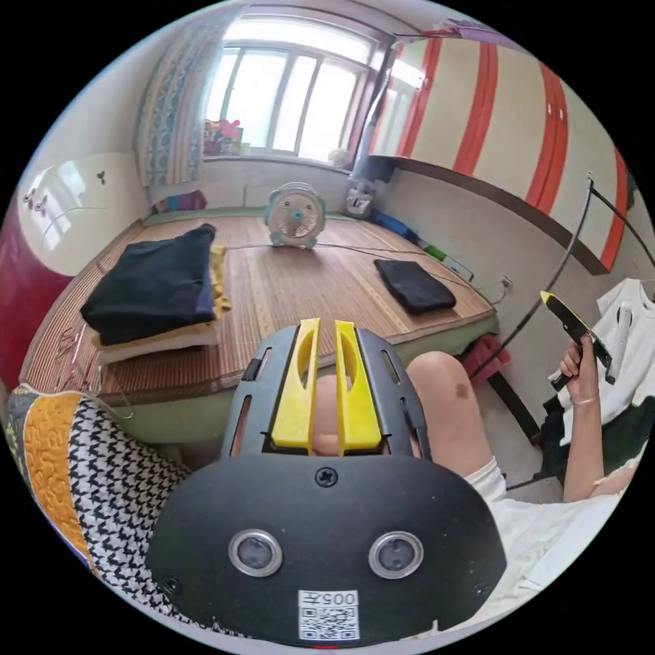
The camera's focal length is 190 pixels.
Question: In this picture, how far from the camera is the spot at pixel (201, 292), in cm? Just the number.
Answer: 39.8

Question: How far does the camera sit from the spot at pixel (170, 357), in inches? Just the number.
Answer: 17.9

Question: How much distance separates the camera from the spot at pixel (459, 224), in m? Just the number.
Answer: 1.454

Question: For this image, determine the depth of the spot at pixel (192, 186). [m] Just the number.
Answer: 1.315

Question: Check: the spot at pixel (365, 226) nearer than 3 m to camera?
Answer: yes

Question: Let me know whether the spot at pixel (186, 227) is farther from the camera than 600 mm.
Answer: yes

